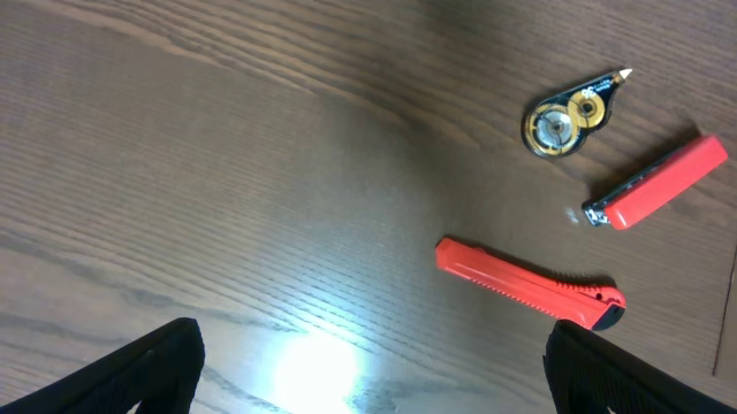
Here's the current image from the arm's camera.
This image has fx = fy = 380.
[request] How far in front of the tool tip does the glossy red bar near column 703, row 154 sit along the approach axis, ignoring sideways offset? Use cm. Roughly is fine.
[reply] 18 cm
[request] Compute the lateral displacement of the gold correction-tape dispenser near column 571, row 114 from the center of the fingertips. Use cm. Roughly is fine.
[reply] Right by 15 cm
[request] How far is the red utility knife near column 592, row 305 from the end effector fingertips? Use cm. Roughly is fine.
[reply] 25 cm
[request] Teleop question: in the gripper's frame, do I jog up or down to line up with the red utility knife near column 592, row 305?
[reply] Down
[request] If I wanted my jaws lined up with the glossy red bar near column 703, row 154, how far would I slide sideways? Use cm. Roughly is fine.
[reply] Right by 24 cm
